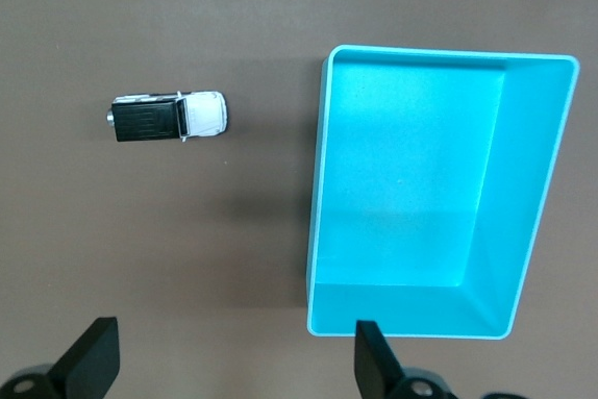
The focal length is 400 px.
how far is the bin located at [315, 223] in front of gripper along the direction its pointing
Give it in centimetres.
27.8 cm.
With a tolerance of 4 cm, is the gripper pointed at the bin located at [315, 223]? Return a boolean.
False
